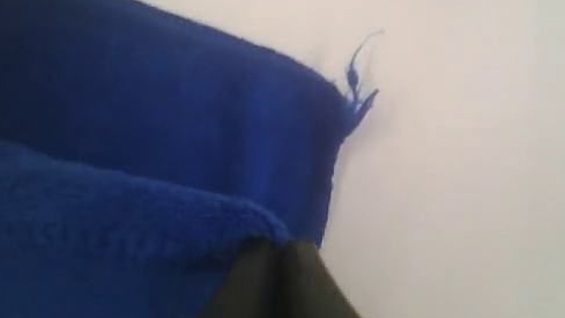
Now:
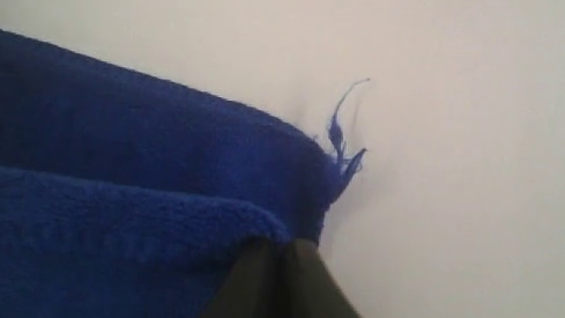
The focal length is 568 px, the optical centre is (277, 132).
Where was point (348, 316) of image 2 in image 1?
on the gripper
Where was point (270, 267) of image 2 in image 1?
on the gripper
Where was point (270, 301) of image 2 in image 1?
on the gripper
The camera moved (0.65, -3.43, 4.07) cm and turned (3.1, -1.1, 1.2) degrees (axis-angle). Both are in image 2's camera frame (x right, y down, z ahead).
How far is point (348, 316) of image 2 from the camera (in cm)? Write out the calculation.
Same point in image 1: it moves with the camera, so can't triangulate
Depth by eye ≈ 8.7 cm
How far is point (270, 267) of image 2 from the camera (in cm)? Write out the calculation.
Same point in image 1: it moves with the camera, so can't triangulate
Depth by eye ≈ 10.1 cm
